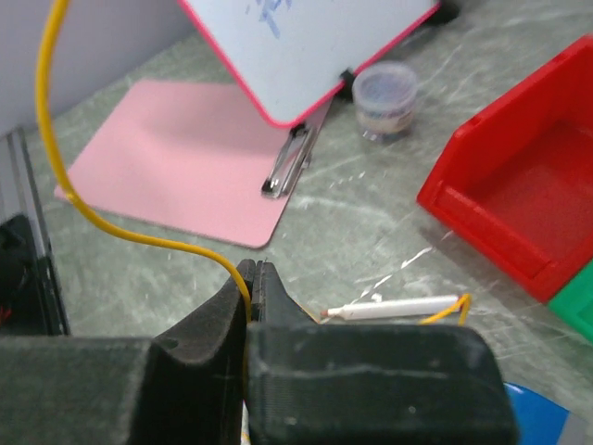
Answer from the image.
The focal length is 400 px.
How far into the scene is the spot at pixel 182,204, counting from the camera? Use inches.
=> Approx. 17.2 inches.
What is the Euclidean distance between the spot at pixel 273,20 and the spot at pixel 241,253? Use inches.
=> Approx. 9.4 inches.
Not the pixel distance, the real one: how far is the spot at pixel 66,427 from the spot at pixel 376,232? Use inches.
=> Approx. 13.8 inches.
dist the spot at pixel 40,278 to the spot at pixel 182,204? Use inches.
=> Approx. 6.9 inches.
camera to the spot at pixel 66,427 longer than camera to the spot at pixel 241,253? (Y/N)
=> N.
How far into the scene is the spot at pixel 40,278, counting from the camera? Use inches.
=> Approx. 16.6 inches.
